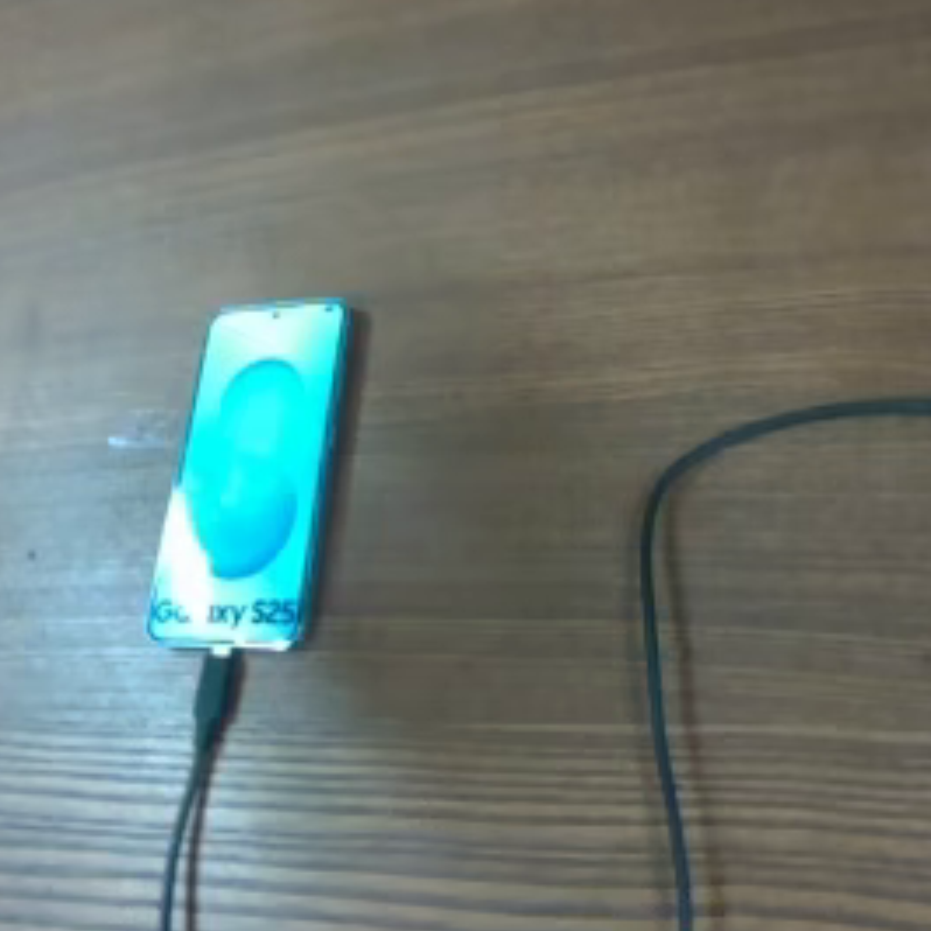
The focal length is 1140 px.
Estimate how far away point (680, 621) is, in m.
0.387
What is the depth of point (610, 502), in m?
0.414
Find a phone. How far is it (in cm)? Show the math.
Location: (239, 544)
Edge pixels: (224, 645), (275, 303)
Size in the image = √((275 - 224)² + (645 - 303)²) = 346 px
Actual size ≈ 14.5 cm
Depth = focal length · actual size / size in the image = 1140 · 14.5 / 346 = 47.8 cm
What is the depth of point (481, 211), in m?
0.491
